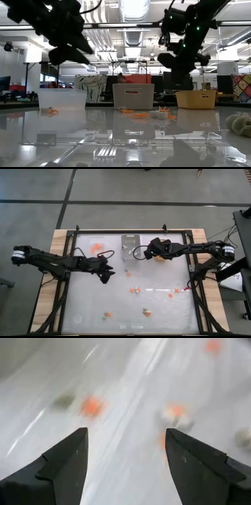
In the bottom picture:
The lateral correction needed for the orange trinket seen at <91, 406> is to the left.
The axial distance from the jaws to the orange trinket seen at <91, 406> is 6.0 inches.
